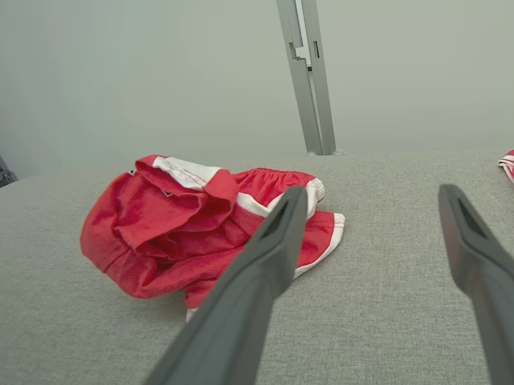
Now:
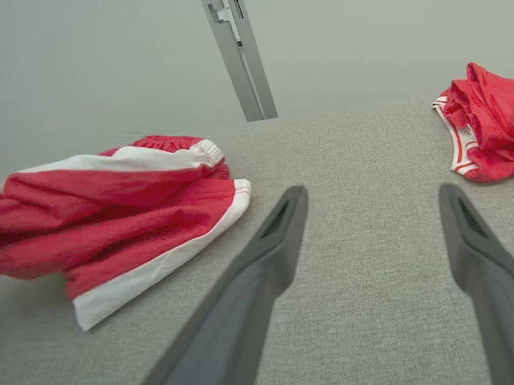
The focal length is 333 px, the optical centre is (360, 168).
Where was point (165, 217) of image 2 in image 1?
hidden
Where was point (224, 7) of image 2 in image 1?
[302, 45]
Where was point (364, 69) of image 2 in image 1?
[424, 113]
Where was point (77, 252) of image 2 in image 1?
[183, 273]
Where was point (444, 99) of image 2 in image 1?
[512, 159]
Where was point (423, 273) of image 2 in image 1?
hidden
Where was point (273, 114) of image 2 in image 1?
[331, 146]
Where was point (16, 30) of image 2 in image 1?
[117, 48]
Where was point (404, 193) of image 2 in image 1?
hidden
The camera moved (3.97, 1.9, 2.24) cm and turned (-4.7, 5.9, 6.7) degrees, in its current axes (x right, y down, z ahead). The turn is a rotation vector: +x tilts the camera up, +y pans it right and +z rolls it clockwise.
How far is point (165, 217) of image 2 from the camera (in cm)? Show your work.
In image 1: hidden, so can't triangulate
Depth by eye ≈ 23.8 cm
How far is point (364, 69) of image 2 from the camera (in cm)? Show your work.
In image 1: (424, 113)
Lens distortion: small
Corrected for the turn = (424, 113) rotated by (4.7, -5.9, -6.7) degrees = (381, 80)
Disparity in x = 381 − 364 = 17 px
Pixels from centre = 381 − 360 = 21 px
Depth = (focal length × move right − pixels from centre × move ahead) ÷ disparity = (333 × 3.97 − 21 × 2.24) ÷ 17 = (1322.01 − 47.04) ÷ 17 = 1274.97 ÷ 17 = 75.0 cm
